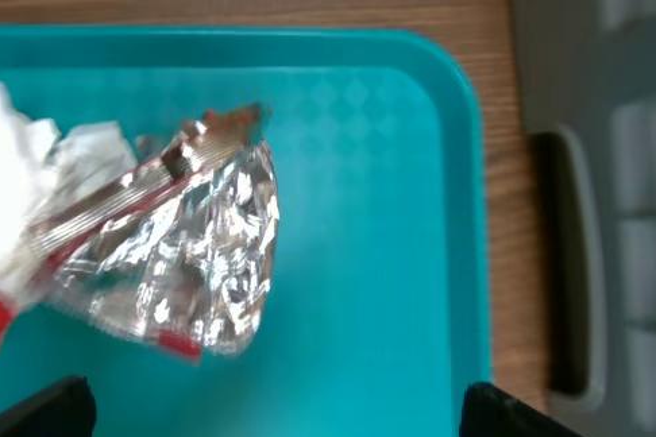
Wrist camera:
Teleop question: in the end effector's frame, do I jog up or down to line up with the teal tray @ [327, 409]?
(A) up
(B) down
B
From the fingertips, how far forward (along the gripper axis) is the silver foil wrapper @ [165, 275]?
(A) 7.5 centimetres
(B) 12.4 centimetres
A
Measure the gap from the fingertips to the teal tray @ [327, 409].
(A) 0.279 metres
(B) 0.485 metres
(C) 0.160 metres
C
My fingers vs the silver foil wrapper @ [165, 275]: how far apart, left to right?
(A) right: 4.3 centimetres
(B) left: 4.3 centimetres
B
